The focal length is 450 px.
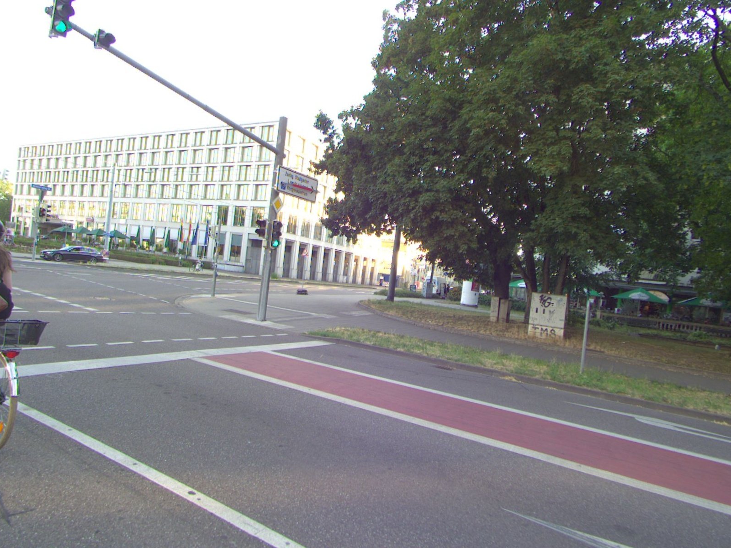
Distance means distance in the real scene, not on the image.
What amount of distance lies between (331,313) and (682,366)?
11975mm

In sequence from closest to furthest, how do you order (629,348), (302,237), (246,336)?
(246,336)
(629,348)
(302,237)

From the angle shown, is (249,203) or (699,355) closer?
(699,355)

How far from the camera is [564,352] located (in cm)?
1470

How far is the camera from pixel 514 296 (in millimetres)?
50167

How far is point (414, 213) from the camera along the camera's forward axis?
46.8ft

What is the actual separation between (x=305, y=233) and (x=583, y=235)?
6659 centimetres

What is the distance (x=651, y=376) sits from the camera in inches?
429

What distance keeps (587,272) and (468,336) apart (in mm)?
21400

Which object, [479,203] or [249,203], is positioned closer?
[479,203]

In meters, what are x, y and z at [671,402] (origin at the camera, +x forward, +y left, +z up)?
(8.81, -5.75, -2.33)

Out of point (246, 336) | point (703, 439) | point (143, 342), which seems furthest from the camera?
point (246, 336)

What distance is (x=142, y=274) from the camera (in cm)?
2855

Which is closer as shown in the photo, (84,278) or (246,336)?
(246,336)

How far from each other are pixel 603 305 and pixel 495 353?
105 ft

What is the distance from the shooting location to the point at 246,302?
64.7ft

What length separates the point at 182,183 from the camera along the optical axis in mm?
77501

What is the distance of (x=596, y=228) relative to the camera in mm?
13255

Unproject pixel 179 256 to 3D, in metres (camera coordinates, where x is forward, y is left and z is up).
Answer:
(72.17, 30.46, 2.75)

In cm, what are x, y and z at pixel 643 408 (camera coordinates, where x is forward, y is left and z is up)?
(865, -515, -240)

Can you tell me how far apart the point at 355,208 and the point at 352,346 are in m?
8.32

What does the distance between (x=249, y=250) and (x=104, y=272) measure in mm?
44694

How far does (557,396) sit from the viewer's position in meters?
8.57
